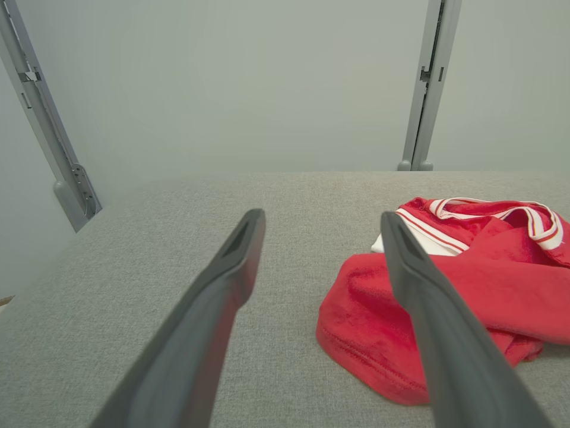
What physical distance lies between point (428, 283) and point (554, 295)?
0.234 meters

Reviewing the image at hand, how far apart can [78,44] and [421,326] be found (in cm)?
95.6

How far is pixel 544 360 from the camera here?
20.8 cm

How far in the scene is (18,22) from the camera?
681 mm

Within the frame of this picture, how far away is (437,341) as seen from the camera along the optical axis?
63mm

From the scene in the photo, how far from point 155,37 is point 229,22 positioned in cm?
18.4

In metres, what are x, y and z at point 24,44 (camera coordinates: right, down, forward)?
(-0.629, -0.408, 0.710)

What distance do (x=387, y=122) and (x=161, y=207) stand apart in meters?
0.626

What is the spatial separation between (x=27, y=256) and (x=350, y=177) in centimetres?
73.8

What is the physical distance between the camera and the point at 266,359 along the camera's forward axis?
233 millimetres

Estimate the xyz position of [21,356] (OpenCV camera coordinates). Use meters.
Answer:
(-0.221, 0.120, 0.256)

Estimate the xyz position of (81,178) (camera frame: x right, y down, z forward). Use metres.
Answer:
(-0.617, -0.108, 0.923)

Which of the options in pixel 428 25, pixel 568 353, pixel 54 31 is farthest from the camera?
pixel 54 31

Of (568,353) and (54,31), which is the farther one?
(54,31)

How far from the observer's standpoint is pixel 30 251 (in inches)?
27.44

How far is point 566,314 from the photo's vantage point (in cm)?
20.5

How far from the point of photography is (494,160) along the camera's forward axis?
31.79 inches

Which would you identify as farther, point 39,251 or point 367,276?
point 39,251

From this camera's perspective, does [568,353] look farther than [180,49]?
No

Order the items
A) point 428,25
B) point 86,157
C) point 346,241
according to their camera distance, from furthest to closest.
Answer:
1. point 86,157
2. point 428,25
3. point 346,241

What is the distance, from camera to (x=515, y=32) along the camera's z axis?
2.047 feet

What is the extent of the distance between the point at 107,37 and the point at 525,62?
3.427ft

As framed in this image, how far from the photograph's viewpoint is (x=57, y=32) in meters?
0.709
